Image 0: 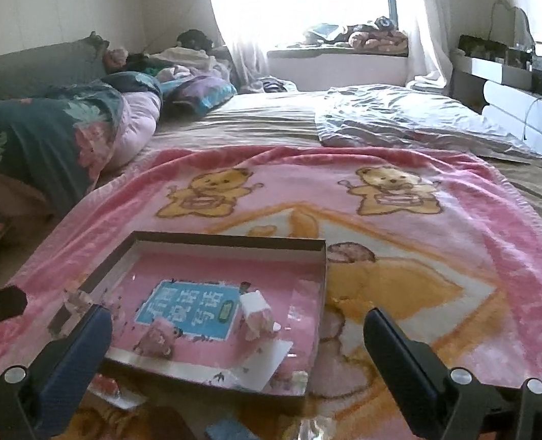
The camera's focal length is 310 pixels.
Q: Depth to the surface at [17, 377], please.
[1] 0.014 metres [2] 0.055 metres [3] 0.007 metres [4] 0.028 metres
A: [2]
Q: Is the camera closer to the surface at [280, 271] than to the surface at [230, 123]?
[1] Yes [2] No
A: [1]
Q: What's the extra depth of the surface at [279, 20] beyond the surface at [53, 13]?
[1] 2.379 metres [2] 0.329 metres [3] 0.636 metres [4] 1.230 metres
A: [4]
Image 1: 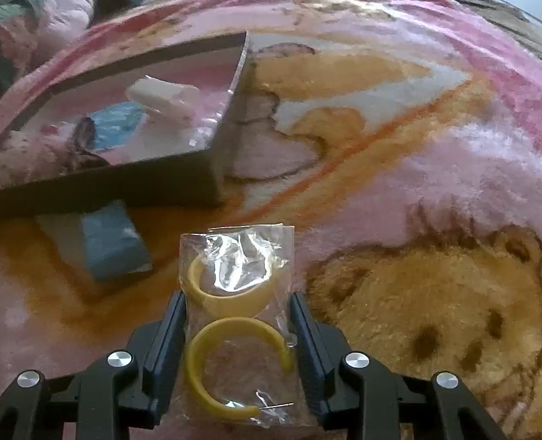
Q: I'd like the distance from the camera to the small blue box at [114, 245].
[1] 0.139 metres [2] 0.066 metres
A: [1]
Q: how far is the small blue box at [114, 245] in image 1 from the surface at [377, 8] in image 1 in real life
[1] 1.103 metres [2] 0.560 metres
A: [2]
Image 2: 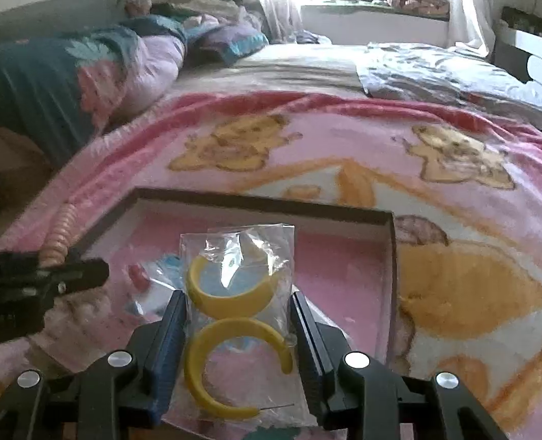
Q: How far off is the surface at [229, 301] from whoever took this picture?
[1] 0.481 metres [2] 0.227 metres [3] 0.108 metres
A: [3]
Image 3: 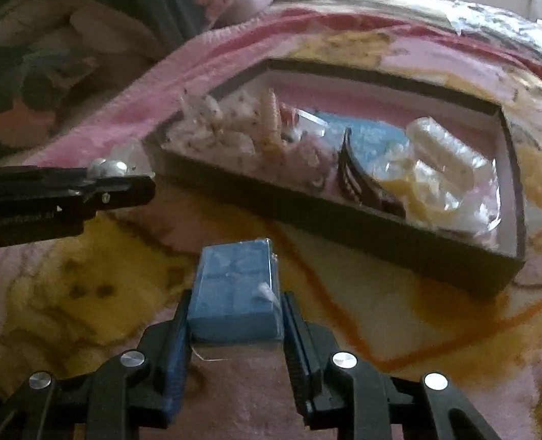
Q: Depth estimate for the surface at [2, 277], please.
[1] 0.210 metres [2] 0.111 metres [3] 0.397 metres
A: [1]
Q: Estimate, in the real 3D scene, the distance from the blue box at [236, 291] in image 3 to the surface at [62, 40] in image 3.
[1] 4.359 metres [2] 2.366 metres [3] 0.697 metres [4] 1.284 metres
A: [3]
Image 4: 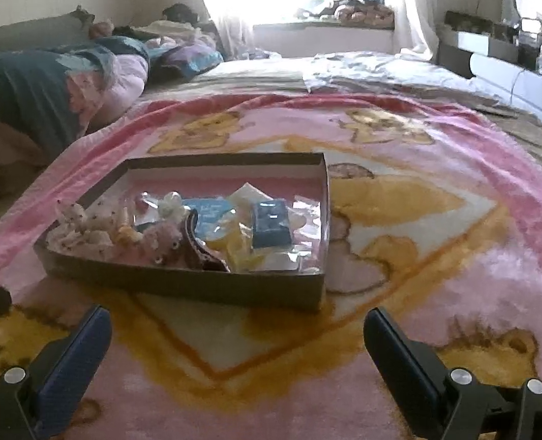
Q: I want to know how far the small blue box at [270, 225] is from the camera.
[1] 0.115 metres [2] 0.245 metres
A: [2]
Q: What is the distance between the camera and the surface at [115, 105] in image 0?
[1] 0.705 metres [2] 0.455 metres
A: [1]
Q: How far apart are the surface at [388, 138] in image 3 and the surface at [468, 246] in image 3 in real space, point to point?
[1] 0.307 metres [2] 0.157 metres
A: [2]
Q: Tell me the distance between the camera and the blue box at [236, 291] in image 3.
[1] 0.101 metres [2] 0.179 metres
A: [1]
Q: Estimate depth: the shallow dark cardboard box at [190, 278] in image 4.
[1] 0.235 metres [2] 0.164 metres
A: [1]
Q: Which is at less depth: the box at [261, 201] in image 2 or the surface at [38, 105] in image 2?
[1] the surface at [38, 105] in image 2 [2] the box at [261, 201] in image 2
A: [2]
